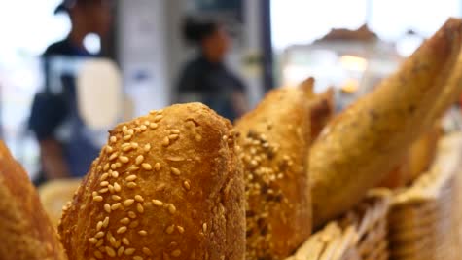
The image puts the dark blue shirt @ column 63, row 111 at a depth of 4.60 m.
